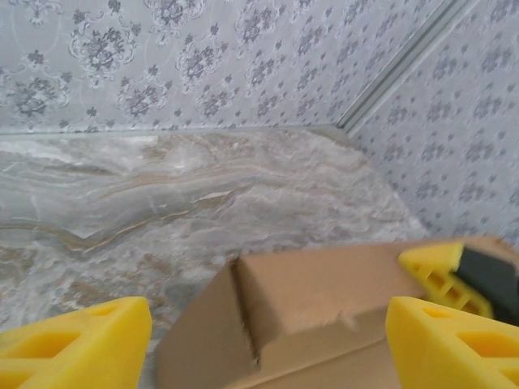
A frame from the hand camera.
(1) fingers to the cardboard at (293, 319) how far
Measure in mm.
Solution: 54
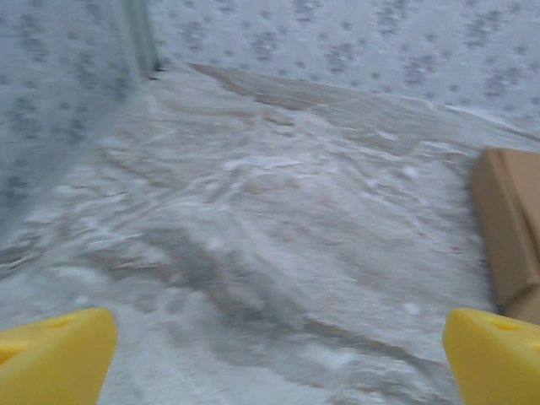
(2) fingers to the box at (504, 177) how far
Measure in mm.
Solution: 306
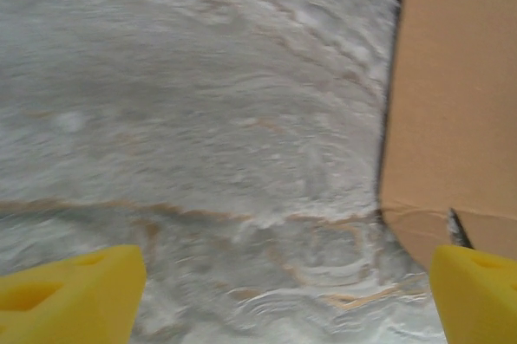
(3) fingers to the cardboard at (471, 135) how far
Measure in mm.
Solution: 182
